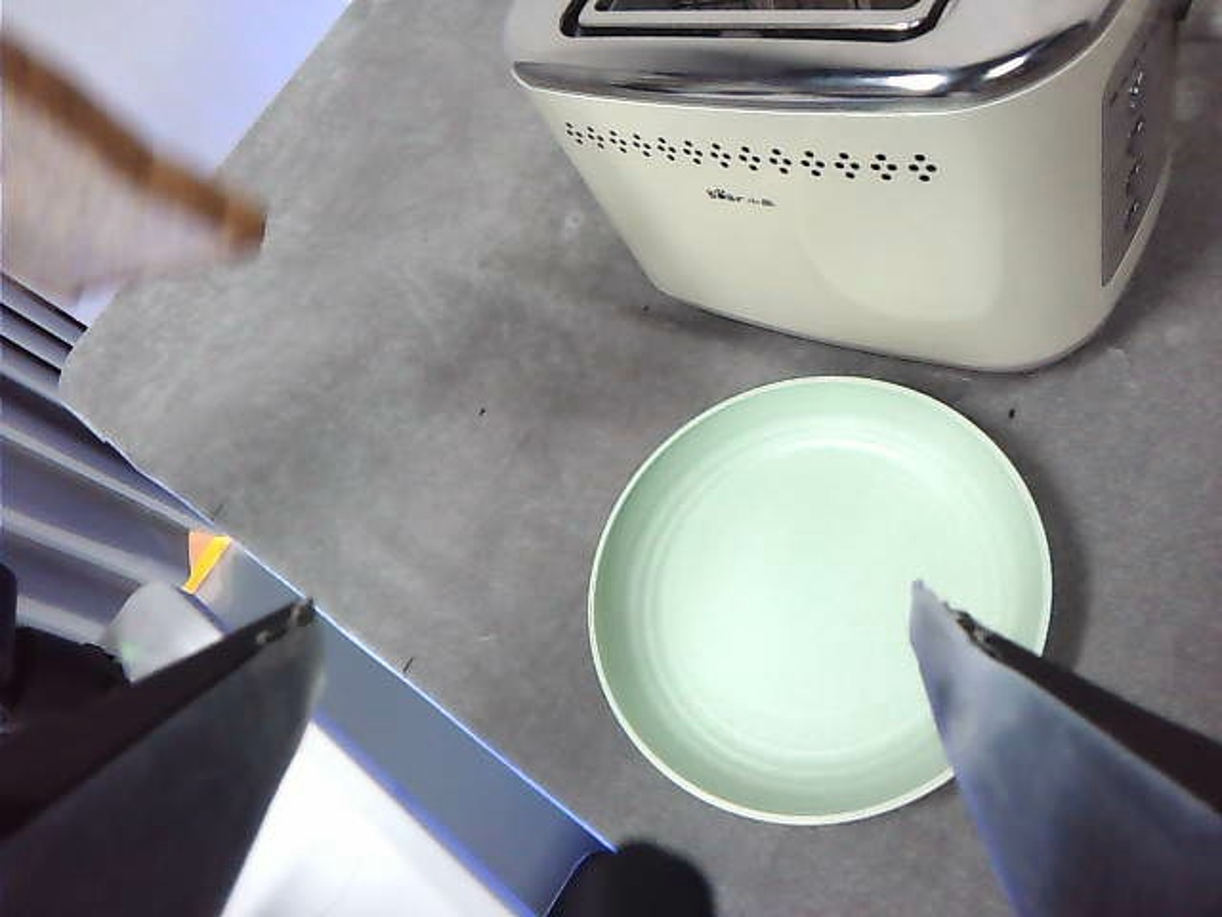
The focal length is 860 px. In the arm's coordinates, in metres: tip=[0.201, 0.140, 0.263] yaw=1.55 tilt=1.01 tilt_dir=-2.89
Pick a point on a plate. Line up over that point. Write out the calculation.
Plate: pixel (821, 595)
Spot straight below the gripper: (875, 868)
Gap right in the picture ≈ -0.005 m
Gap up in the picture ≈ 0.110 m
Picture right, in the arm's axes = (cos(yaw), sin(yaw)) = (cos(1.55), sin(1.55)) = (0.021, 1.000)
Picture up, in the arm's axes = (-sin(yaw), cos(yaw)) = (-1.000, 0.021)
Move = gap right × picture right + gap up × picture up = -0.005 × (0.021, 1.000) + 0.110 × (-1.000, 0.021) = (-0.110, -0.003) m
Goal = tip + move = (0.201, 0.140) + (-0.110, -0.003) = (0.091, 0.137) m
Length of the move = √((-0.110)² + (-0.003)²) = 0.110 m
Lined up before moving (within 0.02 m)? 0.110 ≥ 0.02, so no
